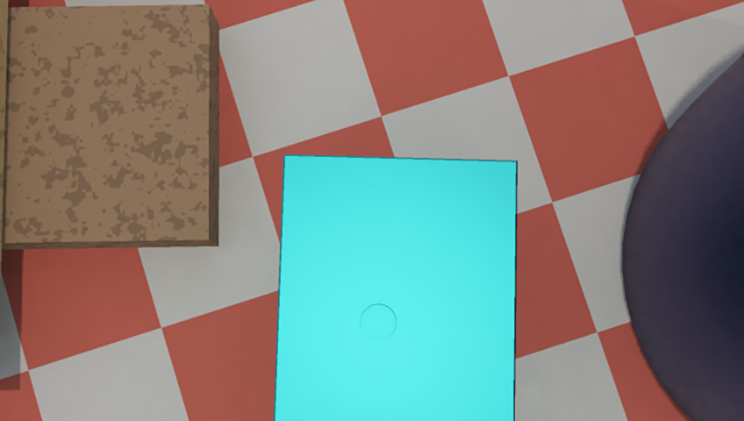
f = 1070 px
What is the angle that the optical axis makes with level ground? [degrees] 83 degrees.
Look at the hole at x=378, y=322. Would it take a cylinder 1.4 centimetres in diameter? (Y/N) N.
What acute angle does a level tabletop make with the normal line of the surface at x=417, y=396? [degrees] 90 degrees.
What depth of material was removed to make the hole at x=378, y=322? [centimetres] 0.6 centimetres.
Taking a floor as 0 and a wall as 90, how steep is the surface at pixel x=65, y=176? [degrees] 0 degrees.
